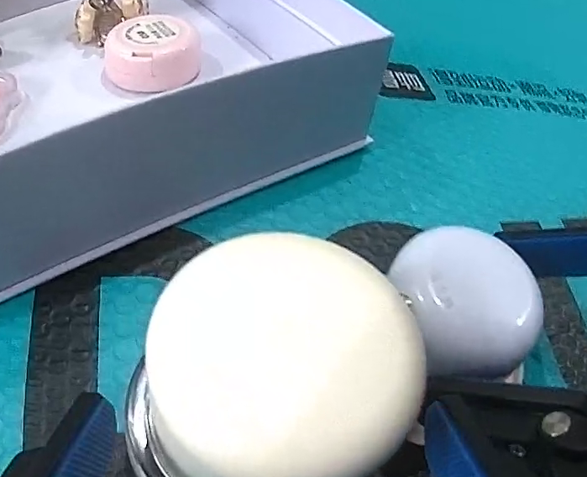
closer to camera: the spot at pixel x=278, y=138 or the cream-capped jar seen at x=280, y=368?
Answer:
the cream-capped jar seen at x=280, y=368
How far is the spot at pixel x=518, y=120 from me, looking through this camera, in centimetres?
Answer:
28.3 centimetres
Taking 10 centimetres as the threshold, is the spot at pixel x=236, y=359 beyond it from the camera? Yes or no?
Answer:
no
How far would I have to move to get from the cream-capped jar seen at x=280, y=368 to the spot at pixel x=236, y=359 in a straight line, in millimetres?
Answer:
8 millimetres
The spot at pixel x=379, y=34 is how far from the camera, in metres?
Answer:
0.196 metres
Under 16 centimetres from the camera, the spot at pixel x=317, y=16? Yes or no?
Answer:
no
